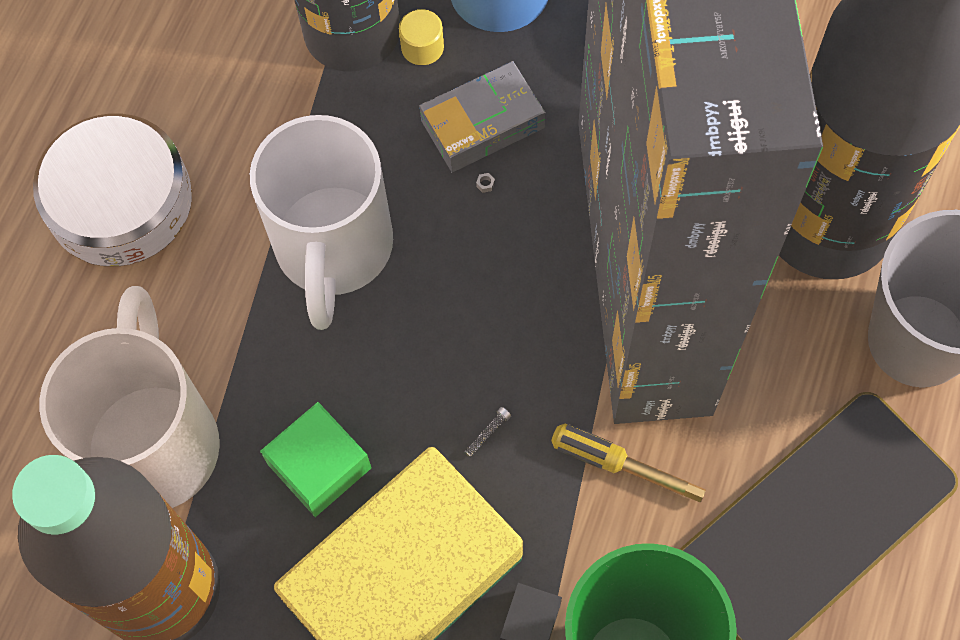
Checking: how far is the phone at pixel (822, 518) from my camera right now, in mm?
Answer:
783 mm
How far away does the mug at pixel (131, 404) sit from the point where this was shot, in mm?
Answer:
819 mm
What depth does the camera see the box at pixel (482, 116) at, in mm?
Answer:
862 mm
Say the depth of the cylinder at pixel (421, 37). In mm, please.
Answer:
879 mm
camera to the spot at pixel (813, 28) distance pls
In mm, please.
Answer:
903 mm
